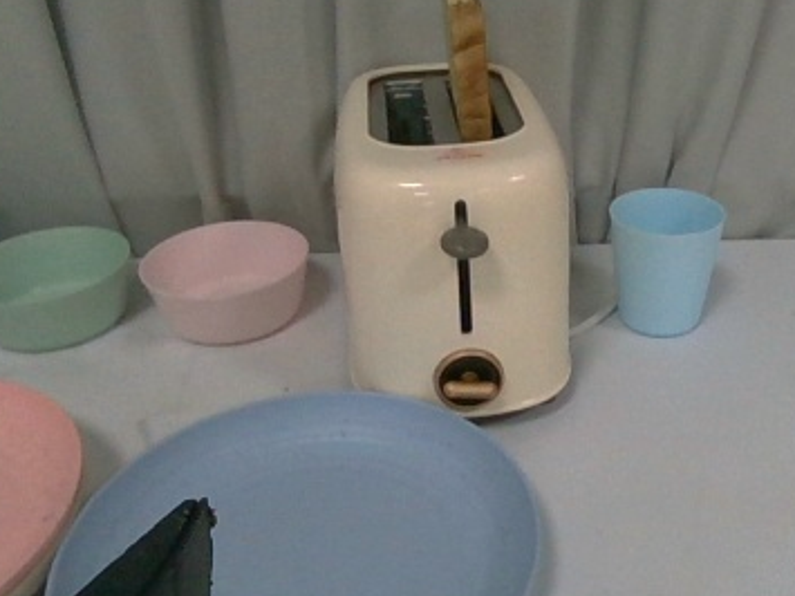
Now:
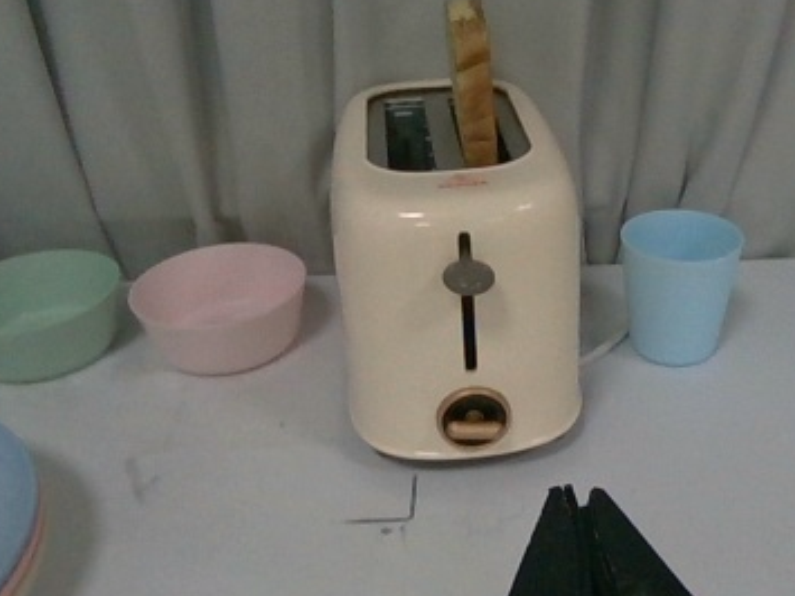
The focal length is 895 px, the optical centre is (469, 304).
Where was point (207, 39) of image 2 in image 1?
[215, 23]
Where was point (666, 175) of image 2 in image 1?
[653, 156]
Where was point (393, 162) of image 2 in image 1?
[393, 138]
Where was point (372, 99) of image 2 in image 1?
[373, 81]
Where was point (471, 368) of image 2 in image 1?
[466, 330]
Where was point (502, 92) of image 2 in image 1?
[497, 75]
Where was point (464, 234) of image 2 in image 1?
[461, 202]
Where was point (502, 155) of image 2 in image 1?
[497, 132]
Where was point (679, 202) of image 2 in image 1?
[666, 182]
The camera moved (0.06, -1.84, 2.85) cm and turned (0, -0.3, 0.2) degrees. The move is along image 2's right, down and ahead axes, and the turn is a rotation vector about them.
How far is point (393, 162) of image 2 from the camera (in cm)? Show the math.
Same point in image 1: (393, 138)
Lens distortion: small
Corrected for the turn = (393, 138) rotated by (0, 0.3, -0.2) degrees = (397, 138)
Disparity in y = 138 − 162 = -24 px
Pixels from centre = 138 − 304 = -166 px
Depth = (focal length × move down − pixels from centre × move ahead) / disparity = (895 × (-1.84) − (-166) × 2.85) / (-24) = (-1646.8 − (-473.1)) / (-24) = -1173.7 / (-24) = 48.9 cm
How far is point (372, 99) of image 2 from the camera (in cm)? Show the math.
Same point in image 1: (373, 81)
Lens distortion: small
Corrected for the turn = (373, 81) rotated by (0, 0.3, -0.2) degrees = (377, 81)
Disparity in y = 81 − 99 = -18 px
Pixels from centre = 81 − 304 = -223 px
Depth = (focal length × move down − pixels from centre × move ahead) / disparity = (895 × (-1.84) − (-223) × 2.85) / (-18) = (-1646.8 − (-635.55)) / (-18) = -1011.25 / (-18) = 56.2 cm
